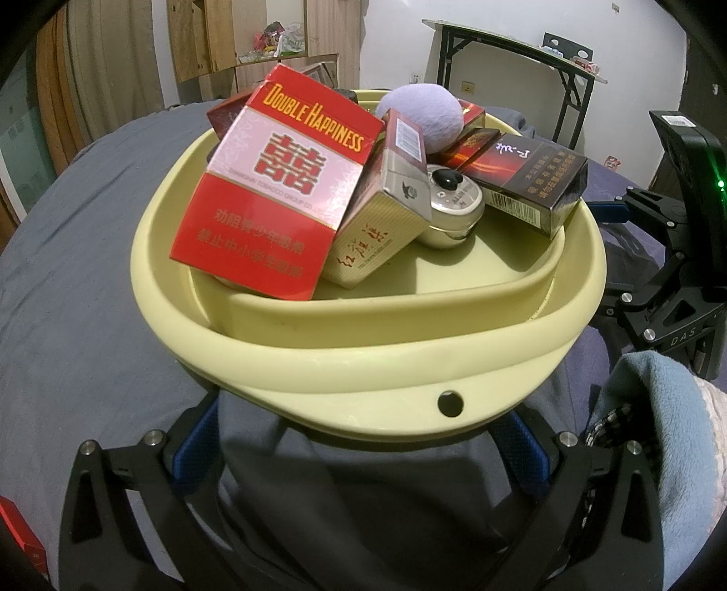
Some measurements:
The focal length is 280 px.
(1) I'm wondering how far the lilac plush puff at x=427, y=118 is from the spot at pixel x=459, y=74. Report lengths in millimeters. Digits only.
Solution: 1756
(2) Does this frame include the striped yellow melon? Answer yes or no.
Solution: no
